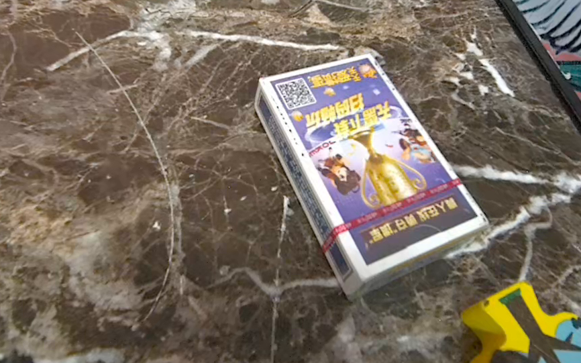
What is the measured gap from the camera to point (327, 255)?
0.179 meters

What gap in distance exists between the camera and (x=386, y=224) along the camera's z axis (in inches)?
6.84

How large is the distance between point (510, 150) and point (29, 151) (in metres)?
0.220

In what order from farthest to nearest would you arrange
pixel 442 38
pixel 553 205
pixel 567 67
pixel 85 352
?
1. pixel 567 67
2. pixel 442 38
3. pixel 553 205
4. pixel 85 352

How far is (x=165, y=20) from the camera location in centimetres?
22.0

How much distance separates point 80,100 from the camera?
0.187m

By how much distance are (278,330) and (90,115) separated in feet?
0.367

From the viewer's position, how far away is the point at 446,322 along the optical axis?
182 mm

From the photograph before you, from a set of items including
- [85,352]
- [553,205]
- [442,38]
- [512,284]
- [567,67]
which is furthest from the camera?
[567,67]

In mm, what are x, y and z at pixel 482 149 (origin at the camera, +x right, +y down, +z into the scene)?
(92, -16, 228)

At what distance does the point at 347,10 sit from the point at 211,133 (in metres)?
0.117

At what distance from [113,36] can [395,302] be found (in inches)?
6.58

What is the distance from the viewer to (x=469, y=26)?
274 mm

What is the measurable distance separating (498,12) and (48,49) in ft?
0.864

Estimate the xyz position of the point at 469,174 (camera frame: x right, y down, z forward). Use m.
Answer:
(0.082, -0.005, 0.219)

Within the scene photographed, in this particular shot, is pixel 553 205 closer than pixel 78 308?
No

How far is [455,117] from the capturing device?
0.771ft

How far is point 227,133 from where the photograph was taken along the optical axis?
0.198 metres

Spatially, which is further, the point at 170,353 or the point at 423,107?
the point at 423,107

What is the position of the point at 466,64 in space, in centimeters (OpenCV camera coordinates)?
(9.7, -6.2, 25.6)

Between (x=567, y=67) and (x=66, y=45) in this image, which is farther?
(x=567, y=67)

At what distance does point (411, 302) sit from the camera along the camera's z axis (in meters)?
0.183
